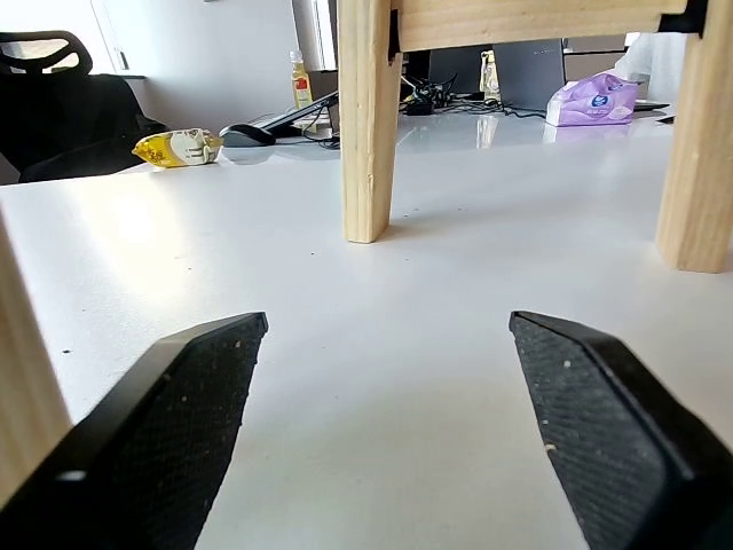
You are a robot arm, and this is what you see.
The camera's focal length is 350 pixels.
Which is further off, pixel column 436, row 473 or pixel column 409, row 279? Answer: pixel column 409, row 279
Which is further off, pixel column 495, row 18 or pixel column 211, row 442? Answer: pixel column 495, row 18
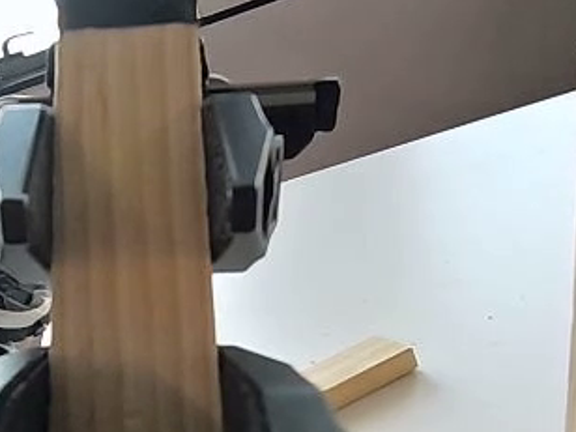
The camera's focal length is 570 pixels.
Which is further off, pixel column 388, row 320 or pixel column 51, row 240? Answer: pixel column 388, row 320
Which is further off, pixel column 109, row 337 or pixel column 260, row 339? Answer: pixel column 260, row 339
